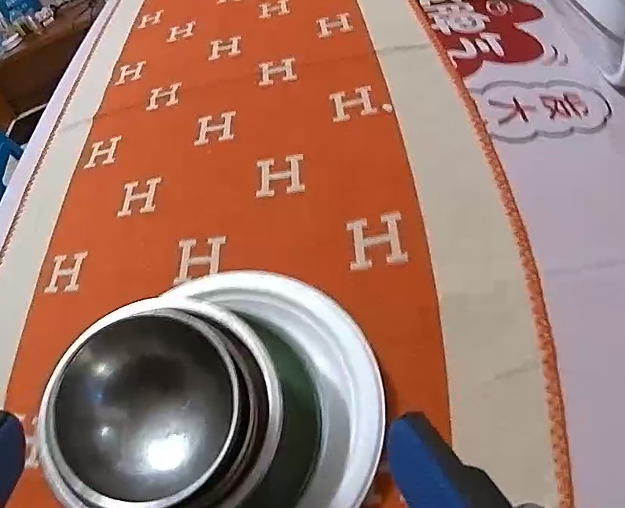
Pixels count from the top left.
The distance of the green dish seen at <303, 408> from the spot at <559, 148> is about 12.6 in.
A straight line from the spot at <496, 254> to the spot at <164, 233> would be 11.3 in long.
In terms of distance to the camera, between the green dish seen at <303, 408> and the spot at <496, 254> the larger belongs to the spot at <496, 254>.
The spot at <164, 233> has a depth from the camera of 16.7 in.
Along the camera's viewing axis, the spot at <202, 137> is 19.4 in out.
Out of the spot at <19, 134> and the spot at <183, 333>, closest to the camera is the spot at <183, 333>.
